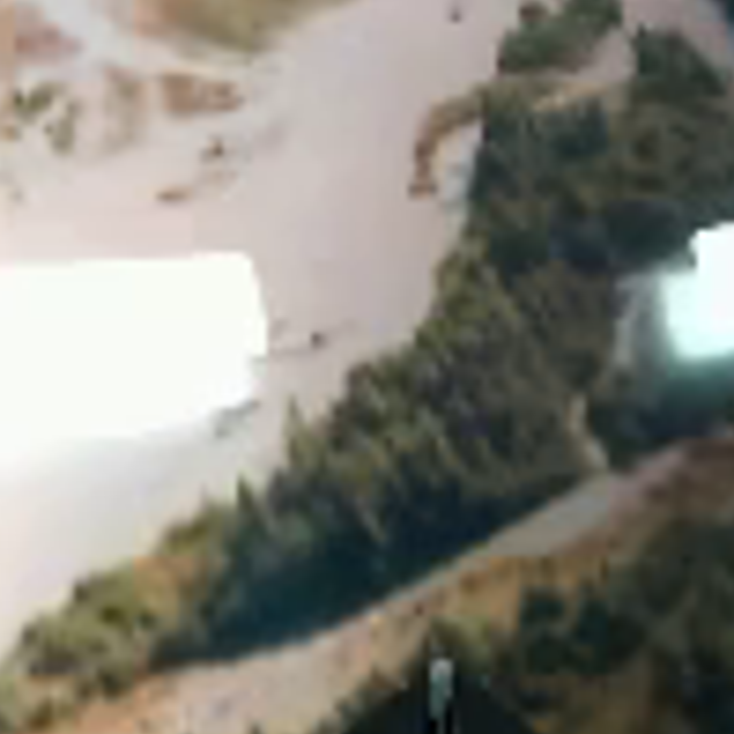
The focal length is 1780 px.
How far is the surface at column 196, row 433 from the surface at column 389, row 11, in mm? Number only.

169

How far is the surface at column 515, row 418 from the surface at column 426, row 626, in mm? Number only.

82

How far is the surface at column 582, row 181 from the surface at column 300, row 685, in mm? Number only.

217

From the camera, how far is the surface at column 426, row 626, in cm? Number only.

56.1

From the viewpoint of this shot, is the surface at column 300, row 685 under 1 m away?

yes

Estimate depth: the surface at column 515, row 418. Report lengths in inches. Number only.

23.6

